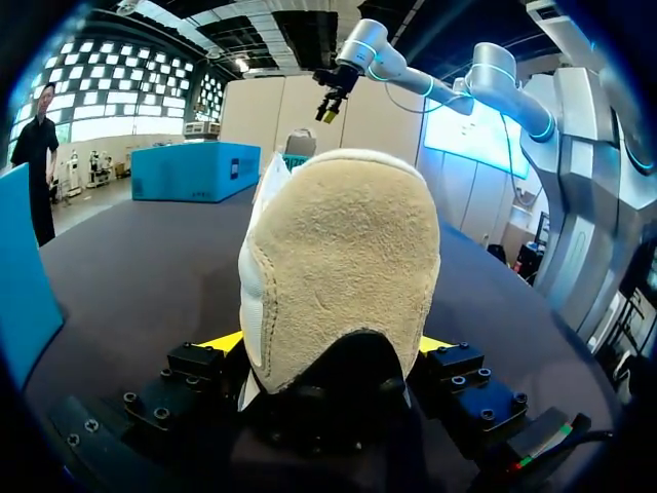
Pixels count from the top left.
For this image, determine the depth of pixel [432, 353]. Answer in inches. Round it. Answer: 3 in.
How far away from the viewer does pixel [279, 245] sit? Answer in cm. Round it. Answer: 6 cm.
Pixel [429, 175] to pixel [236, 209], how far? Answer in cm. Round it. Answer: 218 cm.
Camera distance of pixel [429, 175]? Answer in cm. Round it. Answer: 203 cm.
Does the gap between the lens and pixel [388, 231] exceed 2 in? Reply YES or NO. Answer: YES.
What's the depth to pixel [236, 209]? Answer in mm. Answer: 418 mm.
